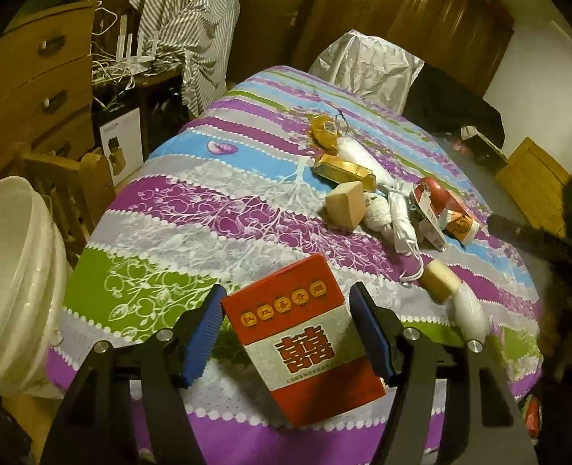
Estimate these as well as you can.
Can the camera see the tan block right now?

Yes.

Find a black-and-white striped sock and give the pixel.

No black-and-white striped sock in this image.

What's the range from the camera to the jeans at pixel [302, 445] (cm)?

Not in view.

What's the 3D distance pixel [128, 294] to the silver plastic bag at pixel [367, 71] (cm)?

Around 171.3 cm.

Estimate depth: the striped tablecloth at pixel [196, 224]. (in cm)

Around 20.3 cm.

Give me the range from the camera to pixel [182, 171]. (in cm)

Around 24.8 cm.

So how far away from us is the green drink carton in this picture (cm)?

No green drink carton in view.

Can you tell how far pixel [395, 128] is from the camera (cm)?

Around 82.4 cm.

